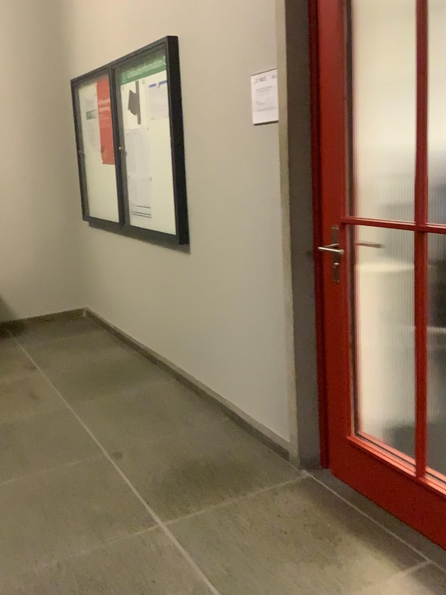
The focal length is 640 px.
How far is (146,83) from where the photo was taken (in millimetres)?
3823

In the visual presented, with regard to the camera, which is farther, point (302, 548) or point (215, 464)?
point (215, 464)

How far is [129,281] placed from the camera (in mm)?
4602

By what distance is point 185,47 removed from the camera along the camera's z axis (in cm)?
327

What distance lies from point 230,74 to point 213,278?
1.05m

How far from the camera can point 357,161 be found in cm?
247

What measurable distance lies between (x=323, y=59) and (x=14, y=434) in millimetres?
2361

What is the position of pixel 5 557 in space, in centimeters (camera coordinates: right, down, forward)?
(-78, 93, 232)

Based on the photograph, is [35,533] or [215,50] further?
[215,50]

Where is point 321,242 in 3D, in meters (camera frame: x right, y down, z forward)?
(0.39, -0.22, 2.54)

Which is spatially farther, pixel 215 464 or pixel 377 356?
pixel 377 356

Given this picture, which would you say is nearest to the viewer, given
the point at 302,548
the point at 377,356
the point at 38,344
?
the point at 302,548

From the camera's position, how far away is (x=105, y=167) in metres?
4.70

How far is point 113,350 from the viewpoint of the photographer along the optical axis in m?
4.62

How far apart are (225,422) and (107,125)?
2391mm

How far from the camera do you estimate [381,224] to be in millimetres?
2311

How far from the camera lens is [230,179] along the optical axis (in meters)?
3.07

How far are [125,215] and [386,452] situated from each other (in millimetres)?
2644

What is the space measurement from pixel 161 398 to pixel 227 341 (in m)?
0.64

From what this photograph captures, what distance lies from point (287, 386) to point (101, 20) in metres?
3.04

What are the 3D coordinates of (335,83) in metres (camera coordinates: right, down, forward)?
(0.42, -0.79, 2.34)

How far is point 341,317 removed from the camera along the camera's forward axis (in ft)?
8.21

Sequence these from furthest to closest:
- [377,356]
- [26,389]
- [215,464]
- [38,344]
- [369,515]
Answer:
[38,344], [26,389], [377,356], [215,464], [369,515]
